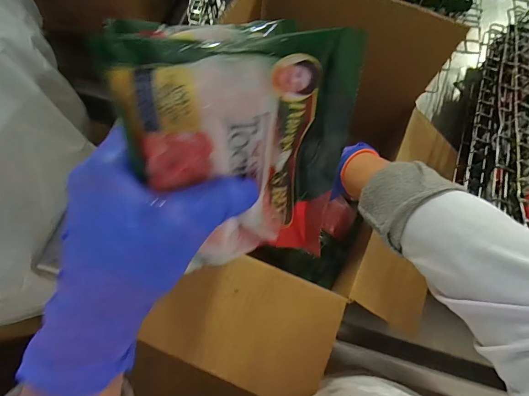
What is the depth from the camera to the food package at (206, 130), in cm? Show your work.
Opposite edges: (95, 43), (365, 43)
True size parallel to the image plane ≈ 15.3 cm
Size in pixels = 365 − 95 = 270 px
Focal length ≈ 320 px
Depth = focal length × true size / size in pixels = 320 × 15.3 / 270 = 18.1 cm
